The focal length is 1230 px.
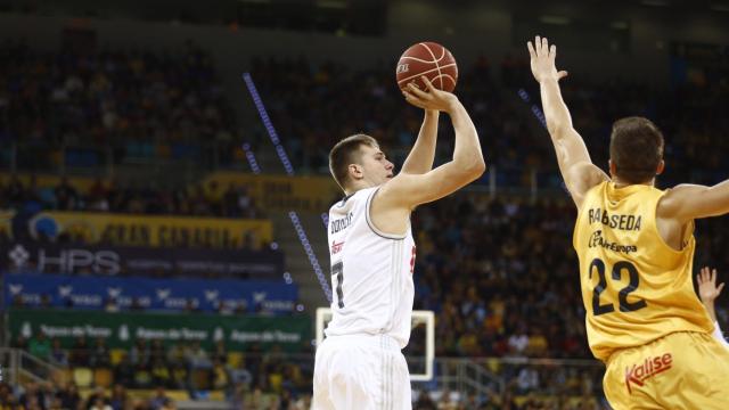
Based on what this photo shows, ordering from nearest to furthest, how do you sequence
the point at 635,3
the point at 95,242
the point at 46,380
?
the point at 46,380
the point at 95,242
the point at 635,3

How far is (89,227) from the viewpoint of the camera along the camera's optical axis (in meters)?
25.1

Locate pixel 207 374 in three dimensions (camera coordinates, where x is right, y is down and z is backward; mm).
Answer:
(-2505, 2705, -19750)

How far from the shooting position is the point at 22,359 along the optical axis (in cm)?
1900

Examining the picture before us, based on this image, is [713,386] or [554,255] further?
[554,255]

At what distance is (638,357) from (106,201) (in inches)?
854

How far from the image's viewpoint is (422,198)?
6184 mm

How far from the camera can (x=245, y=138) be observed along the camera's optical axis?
29.8 metres

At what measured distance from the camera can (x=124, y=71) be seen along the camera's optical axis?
30.3 metres

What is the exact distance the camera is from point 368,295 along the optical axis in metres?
6.32

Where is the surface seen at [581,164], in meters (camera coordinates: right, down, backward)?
(0.98, -0.18, -5.60)

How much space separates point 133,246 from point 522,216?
362 inches

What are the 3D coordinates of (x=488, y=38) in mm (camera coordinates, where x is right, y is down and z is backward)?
(3550, -4793, -35469)

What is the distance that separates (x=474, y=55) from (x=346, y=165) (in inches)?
1133

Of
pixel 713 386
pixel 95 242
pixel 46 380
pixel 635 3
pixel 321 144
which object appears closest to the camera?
pixel 713 386

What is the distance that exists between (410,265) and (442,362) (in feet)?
44.4

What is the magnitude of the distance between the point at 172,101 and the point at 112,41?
115 inches

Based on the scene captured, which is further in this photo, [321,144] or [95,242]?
[321,144]

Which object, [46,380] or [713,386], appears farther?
[46,380]

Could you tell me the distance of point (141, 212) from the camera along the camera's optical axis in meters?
25.7

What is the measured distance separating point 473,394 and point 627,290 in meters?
14.8

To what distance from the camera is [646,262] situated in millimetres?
5051

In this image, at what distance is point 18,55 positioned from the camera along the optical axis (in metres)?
29.6
